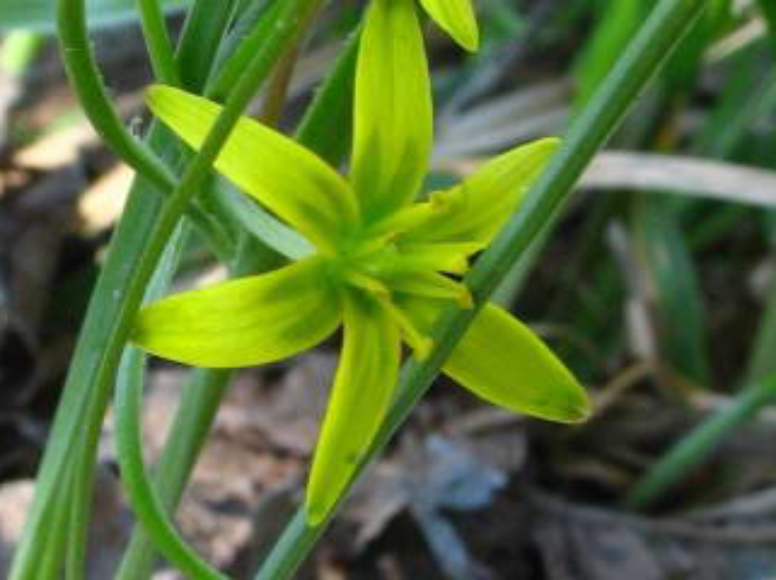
Give me the direct distance from the yellow star-shaped flower at pixel column 366, row 257 to the green stem at pixel column 228, row 119. Give it in metres. Format: JSON
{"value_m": 0.012}
Tell me the distance from the viewpoint to the green stem at pixel column 228, row 119. Give it in metres. Format: JSON
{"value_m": 0.141}
What depth does the camera see the yellow star-shaped flower at pixel column 366, row 257 at in metres? Format: JSON
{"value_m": 0.146}
From where this photo was taken, how far away is point column 213, row 327 in metres? Format: JSON
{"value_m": 0.141}
